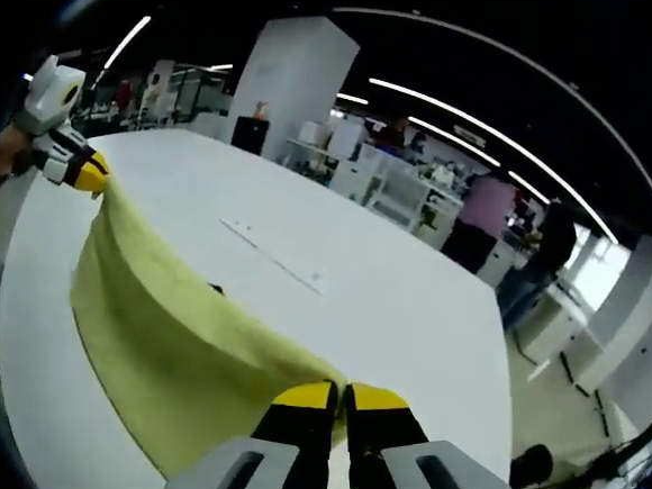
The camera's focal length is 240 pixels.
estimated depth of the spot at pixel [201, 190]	2.0ft
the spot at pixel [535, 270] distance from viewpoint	4.6ft
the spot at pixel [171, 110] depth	11.6ft
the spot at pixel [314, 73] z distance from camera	8.4ft
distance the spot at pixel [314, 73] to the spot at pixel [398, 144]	5.0ft
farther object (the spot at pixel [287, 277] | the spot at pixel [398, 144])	the spot at pixel [398, 144]
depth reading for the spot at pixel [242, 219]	1.8ft
